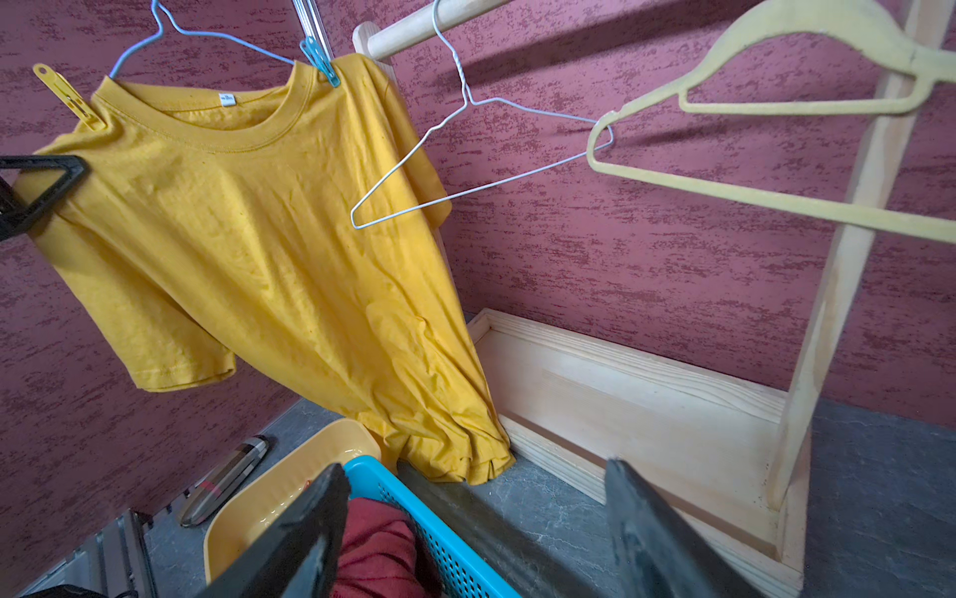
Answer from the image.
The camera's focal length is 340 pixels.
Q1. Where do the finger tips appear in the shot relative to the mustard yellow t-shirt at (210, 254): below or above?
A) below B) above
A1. A

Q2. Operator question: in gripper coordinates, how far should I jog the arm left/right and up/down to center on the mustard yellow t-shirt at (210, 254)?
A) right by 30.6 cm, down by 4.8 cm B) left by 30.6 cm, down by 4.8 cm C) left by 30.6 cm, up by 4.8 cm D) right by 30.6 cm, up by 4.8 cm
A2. B

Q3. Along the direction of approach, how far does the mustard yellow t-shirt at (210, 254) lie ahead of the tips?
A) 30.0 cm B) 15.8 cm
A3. A

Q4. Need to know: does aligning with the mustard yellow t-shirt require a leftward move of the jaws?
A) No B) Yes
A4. B

